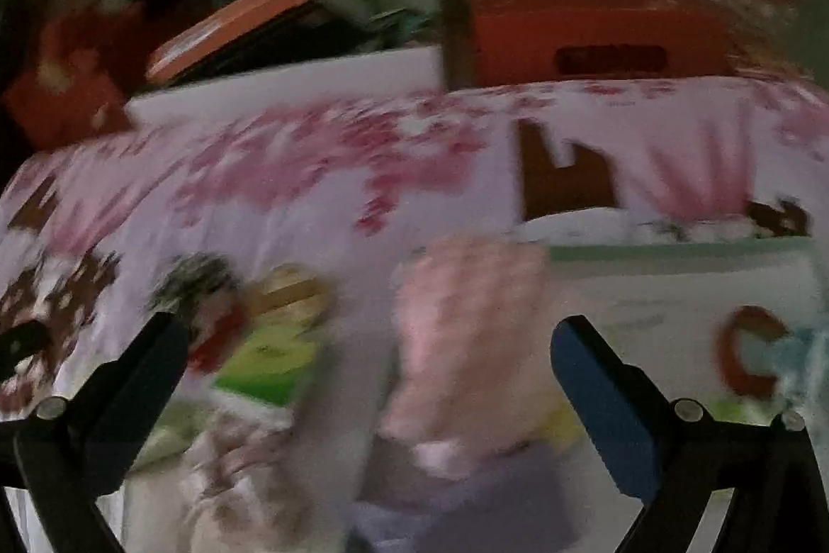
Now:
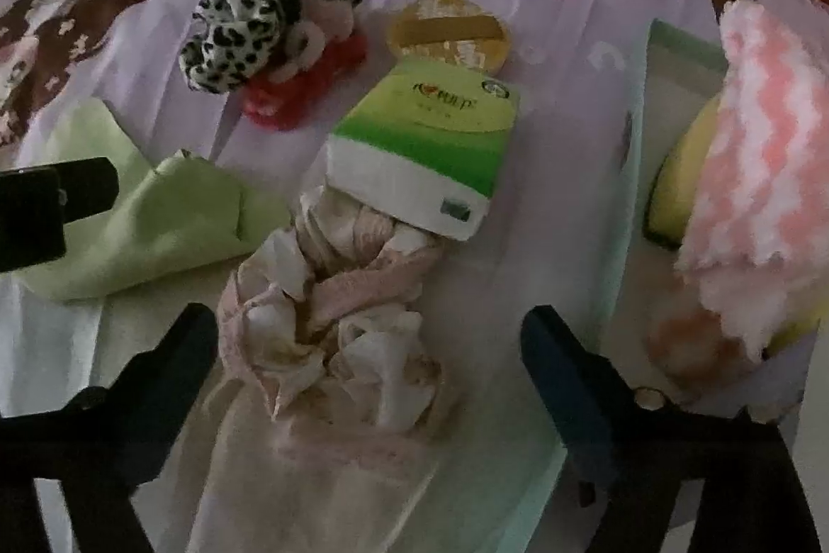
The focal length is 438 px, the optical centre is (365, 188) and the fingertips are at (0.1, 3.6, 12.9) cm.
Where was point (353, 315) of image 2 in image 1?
[240, 470]
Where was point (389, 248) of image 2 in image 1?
[250, 438]
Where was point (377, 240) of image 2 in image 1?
[246, 434]
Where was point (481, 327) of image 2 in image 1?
[315, 470]
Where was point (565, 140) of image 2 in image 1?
[363, 350]
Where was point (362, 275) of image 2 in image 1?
[241, 451]
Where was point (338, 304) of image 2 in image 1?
[232, 465]
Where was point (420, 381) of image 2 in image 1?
[275, 499]
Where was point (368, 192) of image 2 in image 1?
[237, 413]
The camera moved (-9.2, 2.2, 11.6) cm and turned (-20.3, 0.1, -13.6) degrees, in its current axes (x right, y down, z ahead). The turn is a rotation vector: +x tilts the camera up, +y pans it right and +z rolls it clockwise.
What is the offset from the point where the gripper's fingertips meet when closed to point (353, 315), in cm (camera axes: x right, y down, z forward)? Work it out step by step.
Match in image 1: (240, 470)
Lens distortion: too large to triangulate
Depth by eye ≈ 11.8 cm
Right of the camera = (x - centre x) · depth / focal length = (353 - 365) · 11.8 / 438 = -0.3 cm
Down from the camera = (y - centre y) · depth / focal length = (315 - 188) · 11.8 / 438 = 3.4 cm
From the fingertips = (right, down, depth) - fingertips = (-0.3, 3.4, 11.8) - (0.1, 3.6, 12.9) = (-0.4, -0.2, -1.1) cm
If I closed now, would that point be between the fingertips? yes
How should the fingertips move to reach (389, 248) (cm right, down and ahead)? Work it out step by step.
Match in image 1: (250, 438)
Lens distortion: too large to triangulate
Depth by eye ≈ 12.5 cm
Right of the camera = (x - centre x) · depth / focal length = (389 - 365) · 12.5 / 438 = 0.7 cm
Down from the camera = (y - centre y) · depth / focal length = (248 - 188) · 12.5 / 438 = 1.7 cm
From the fingertips = (right, down, depth) - fingertips = (0.7, 1.7, 12.5) - (0.1, 3.6, 12.9) = (0.6, -1.9, -0.4) cm
If I closed now, would that point be between the fingertips? no
